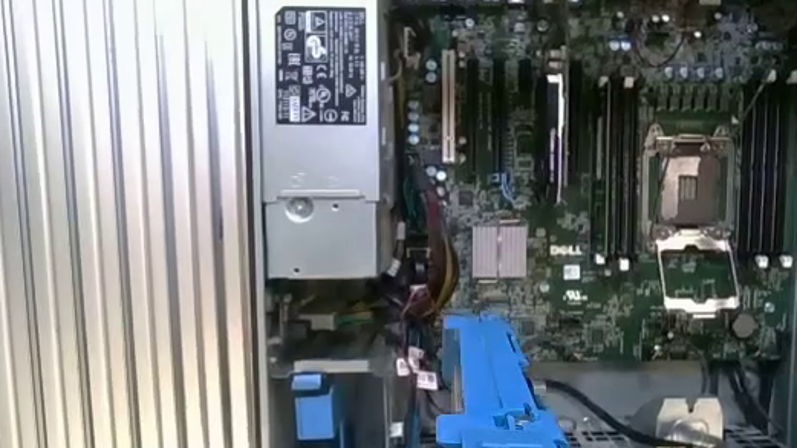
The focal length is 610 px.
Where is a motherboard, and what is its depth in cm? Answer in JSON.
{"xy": [603, 153], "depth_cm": 49.1}
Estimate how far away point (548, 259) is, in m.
0.50
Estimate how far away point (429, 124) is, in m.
0.48
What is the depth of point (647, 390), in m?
0.53
